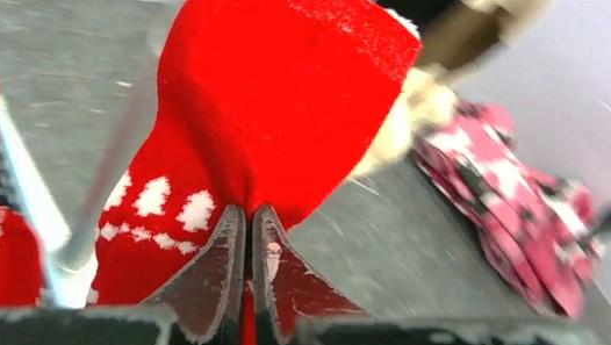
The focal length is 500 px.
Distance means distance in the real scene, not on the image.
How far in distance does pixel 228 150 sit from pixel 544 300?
65.3cm

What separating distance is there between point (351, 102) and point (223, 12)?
48mm

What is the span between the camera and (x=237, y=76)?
14.9cm

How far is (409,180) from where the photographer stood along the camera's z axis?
71.7 cm

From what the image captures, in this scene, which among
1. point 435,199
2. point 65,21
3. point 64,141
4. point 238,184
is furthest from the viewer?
point 435,199

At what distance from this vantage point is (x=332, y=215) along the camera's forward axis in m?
0.599

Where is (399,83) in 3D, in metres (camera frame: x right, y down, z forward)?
(0.029, -0.028, 0.159)

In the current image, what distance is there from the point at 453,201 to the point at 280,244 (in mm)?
638

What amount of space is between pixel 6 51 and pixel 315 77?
1.527 feet

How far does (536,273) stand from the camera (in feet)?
2.217

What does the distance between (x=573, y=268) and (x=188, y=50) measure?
729 mm

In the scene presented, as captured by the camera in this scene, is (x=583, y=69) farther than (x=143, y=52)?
Yes

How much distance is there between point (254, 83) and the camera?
0.488ft

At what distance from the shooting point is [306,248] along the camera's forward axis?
0.550 metres

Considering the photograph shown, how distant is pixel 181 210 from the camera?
0.147m

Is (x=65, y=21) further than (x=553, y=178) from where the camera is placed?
No

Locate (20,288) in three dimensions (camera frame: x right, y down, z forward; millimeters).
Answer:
(-185, 75, 310)

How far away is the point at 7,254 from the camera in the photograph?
0.316m

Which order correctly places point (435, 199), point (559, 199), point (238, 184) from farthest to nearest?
1. point (559, 199)
2. point (435, 199)
3. point (238, 184)

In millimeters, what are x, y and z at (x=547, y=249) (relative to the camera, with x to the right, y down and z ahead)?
(319, 101, 703)

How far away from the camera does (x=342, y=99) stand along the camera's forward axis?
154 mm

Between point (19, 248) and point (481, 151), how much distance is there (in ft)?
1.993

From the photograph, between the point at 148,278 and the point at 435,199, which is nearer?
the point at 148,278
